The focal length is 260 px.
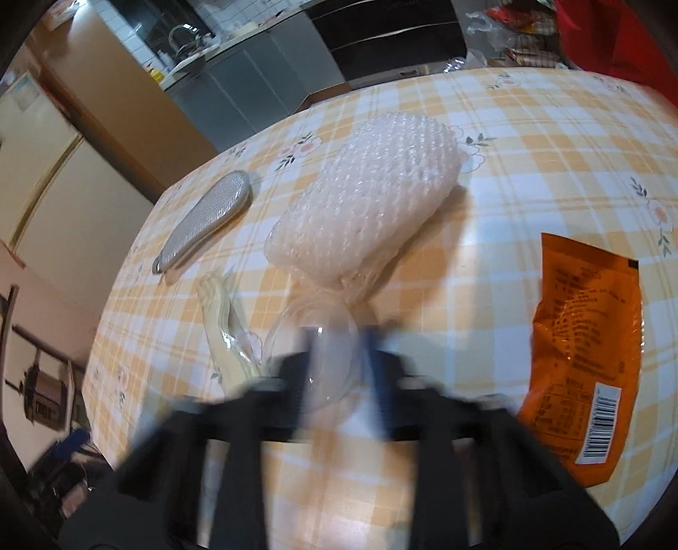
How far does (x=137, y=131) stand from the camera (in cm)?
63.4

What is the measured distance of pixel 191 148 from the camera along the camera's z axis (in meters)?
0.86

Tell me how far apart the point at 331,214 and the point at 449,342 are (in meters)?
0.08

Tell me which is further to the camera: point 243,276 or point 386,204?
point 243,276

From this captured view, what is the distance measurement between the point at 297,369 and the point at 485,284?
3.89 inches

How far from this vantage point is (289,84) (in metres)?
1.47

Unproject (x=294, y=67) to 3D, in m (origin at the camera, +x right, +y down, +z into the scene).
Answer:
(-0.329, -1.496, 1.463)

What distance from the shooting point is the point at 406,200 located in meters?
0.12

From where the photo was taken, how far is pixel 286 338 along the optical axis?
15.4cm

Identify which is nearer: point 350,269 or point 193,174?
point 350,269

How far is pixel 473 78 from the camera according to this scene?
0.740ft

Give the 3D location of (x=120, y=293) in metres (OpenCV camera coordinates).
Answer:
(-0.420, 0.044, 0.370)

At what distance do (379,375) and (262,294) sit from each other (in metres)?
0.12

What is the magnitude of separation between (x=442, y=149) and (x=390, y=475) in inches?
6.56

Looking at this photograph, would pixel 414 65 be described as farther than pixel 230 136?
Yes

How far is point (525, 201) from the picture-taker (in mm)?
128

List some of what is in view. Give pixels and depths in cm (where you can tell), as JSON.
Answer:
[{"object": "tabletop", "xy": [529, 140], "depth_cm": 14.7}, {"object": "pale crumpled wrapper", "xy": [223, 313], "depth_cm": 18.2}, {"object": "orange sachet", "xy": [589, 355]}, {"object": "clear plastic cup", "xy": [315, 338]}]

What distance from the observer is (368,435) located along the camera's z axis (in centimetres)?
10.7
